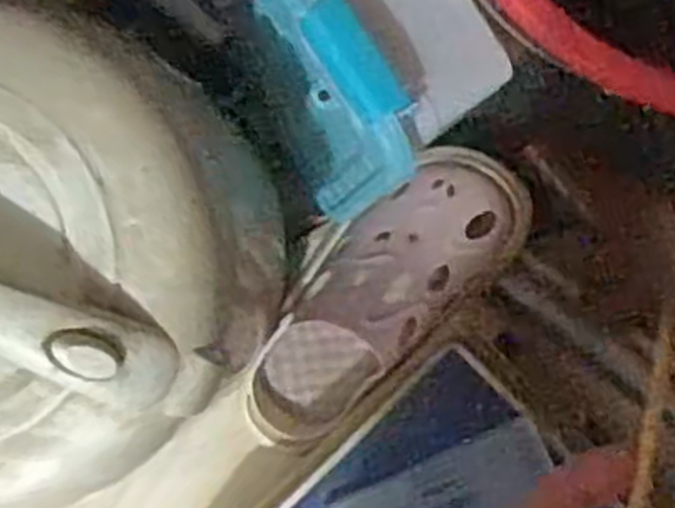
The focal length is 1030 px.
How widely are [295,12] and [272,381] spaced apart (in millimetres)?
265

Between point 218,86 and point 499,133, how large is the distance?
18.5 centimetres

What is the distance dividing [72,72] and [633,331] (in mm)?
398

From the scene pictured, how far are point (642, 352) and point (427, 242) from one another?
0.16 metres

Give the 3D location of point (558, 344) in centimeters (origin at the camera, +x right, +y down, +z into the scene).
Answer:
(14.5, 5.9, 67.0)

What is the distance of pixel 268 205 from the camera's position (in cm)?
69.3

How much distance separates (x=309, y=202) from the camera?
71.3 centimetres

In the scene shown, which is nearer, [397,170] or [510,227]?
[397,170]

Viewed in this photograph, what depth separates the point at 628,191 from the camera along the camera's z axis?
68.0cm

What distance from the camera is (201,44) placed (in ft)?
2.18

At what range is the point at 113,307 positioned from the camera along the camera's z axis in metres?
0.48

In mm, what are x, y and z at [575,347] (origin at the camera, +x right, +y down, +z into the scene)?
(157, 62, 672)

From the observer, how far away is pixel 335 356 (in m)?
0.70

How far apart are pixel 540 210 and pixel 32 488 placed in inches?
14.32

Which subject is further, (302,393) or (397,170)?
(302,393)

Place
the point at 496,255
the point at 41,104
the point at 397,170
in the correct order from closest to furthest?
the point at 41,104 → the point at 397,170 → the point at 496,255

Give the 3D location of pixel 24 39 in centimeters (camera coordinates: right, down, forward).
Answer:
(-14.1, -9.7, 47.9)

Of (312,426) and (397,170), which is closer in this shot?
(397,170)

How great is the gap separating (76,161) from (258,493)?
344 mm

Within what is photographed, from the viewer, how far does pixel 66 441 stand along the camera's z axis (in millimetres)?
493

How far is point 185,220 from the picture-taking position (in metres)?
0.50

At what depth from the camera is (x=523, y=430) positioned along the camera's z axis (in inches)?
23.21

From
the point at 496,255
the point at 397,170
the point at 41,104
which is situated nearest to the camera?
the point at 41,104
